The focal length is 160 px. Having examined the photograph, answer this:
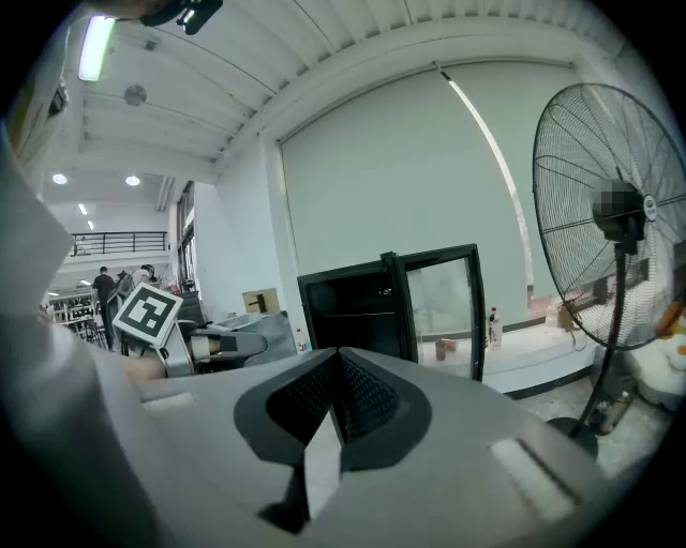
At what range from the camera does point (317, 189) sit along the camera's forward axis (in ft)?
4.036

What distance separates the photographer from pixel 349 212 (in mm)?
1119

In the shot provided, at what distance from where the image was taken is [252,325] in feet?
3.205

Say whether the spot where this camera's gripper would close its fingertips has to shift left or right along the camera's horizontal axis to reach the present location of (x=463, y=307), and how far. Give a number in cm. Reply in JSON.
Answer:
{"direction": "right", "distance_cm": 44.0}

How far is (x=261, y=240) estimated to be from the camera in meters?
1.342

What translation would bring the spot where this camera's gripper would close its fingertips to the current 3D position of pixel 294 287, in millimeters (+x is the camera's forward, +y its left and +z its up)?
(1234, 396, -84)

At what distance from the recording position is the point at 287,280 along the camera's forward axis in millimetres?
1303

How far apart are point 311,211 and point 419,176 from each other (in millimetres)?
850

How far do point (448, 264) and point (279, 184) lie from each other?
1.515 m

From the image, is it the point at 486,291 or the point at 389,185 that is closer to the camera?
the point at 486,291

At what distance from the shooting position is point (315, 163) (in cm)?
122.0

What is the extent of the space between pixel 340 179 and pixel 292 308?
1.094 meters

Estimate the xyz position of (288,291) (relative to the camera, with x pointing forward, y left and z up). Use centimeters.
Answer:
(128.9, 43.3, -16.8)

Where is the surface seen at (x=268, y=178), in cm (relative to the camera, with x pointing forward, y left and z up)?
(127.4, 66.1, 84.5)

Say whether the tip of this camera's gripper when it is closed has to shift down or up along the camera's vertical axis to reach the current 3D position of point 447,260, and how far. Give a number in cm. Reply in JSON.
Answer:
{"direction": "up", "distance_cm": 8.4}

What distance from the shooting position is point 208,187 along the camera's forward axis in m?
1.976

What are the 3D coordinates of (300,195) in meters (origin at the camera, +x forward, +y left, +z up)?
(1.321, 0.359, 0.669)

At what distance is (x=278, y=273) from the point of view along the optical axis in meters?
1.263

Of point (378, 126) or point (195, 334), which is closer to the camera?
point (195, 334)

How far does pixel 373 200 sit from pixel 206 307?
3071mm

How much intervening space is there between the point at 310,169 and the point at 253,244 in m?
0.854

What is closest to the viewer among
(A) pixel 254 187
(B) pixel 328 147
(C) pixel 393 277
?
(C) pixel 393 277

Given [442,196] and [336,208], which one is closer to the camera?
[442,196]

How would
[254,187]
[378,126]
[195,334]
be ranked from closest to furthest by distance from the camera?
[195,334], [378,126], [254,187]

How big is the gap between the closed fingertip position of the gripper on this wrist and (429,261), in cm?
38.5

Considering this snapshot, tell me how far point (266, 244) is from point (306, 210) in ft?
1.479

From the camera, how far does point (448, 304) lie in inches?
18.72
